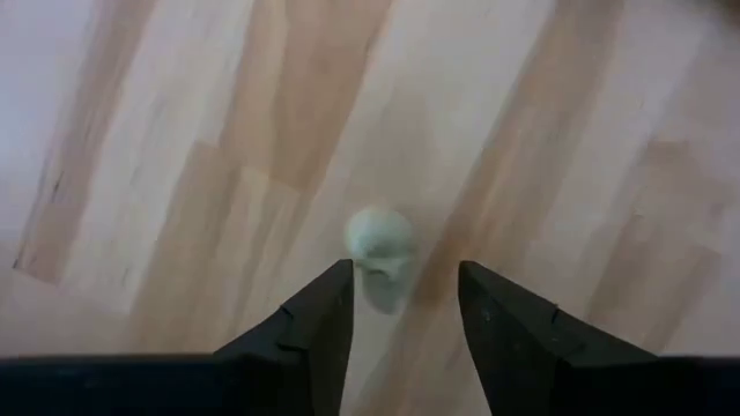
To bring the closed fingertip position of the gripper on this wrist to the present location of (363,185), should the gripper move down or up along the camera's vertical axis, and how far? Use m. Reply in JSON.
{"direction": "up", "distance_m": 0.028}

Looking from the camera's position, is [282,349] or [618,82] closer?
[282,349]

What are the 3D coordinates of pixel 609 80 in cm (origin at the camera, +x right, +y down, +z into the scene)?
(7.3, -4.1, 11.5)

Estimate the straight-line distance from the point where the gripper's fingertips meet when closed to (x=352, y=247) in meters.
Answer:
0.02

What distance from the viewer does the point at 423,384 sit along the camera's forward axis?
0.13 metres

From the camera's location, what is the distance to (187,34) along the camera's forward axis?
11.5 cm

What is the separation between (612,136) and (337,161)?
0.09 m

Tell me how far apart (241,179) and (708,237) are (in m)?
0.15

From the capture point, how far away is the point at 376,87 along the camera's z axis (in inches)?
4.60

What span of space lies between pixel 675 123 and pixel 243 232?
143mm

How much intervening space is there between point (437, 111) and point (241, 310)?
3.72 inches

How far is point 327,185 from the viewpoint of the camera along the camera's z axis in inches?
4.82

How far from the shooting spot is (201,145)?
121 mm

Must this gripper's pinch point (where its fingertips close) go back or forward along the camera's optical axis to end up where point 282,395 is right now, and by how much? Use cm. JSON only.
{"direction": "back", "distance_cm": 6.3}

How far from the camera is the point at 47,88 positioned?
4.68 inches

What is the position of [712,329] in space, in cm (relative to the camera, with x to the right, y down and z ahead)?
(11.7, 4.1, 12.8)

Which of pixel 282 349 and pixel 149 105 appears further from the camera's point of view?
pixel 149 105

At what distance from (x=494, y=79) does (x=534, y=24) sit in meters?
0.02

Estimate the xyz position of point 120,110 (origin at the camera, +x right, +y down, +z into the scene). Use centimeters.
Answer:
(-8.1, -3.3, 12.0)

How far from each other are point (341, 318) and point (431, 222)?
0.173 ft

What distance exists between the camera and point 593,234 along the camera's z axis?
0.12 metres

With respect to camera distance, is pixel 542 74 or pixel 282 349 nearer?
pixel 282 349

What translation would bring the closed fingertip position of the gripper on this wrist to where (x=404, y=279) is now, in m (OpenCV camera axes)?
(0.000, 0.004, 0.018)

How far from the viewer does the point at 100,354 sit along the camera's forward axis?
0.442ft

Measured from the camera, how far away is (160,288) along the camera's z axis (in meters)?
0.13
